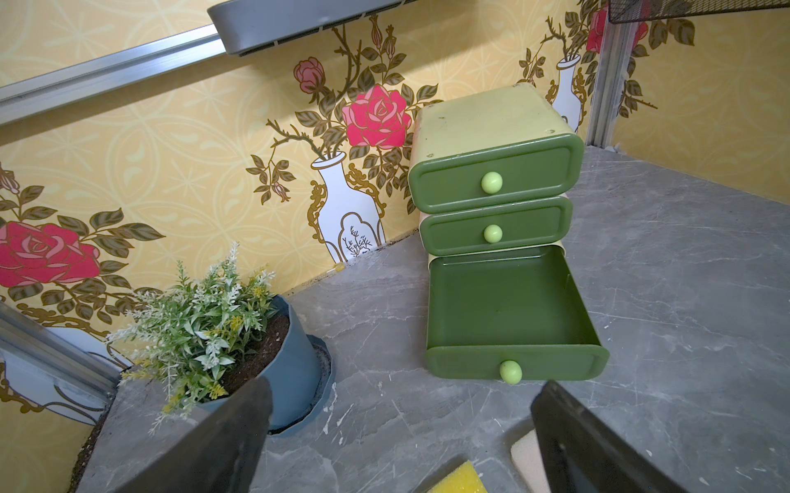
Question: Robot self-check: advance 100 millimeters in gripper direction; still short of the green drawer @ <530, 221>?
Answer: yep

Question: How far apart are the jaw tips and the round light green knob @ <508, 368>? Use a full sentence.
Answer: The round light green knob @ <508, 368> is located 255 millimeters from the end effector's fingertips.

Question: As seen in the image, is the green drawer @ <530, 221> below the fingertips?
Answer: Nope.

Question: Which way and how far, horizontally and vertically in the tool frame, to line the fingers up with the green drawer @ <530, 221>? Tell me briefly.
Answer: Go 166 millimeters right and 49 millimeters down.

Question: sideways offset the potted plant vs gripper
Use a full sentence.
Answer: The left/right gap between the gripper fingers and the potted plant measures 180 millimeters left.

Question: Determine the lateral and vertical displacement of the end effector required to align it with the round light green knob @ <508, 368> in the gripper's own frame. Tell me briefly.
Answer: The gripper should go 122 millimeters right and 168 millimeters down.

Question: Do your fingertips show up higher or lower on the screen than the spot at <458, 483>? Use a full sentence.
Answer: In the picture, the fingertips appear higher than the spot at <458, 483>.

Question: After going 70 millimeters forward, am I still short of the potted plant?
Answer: yep

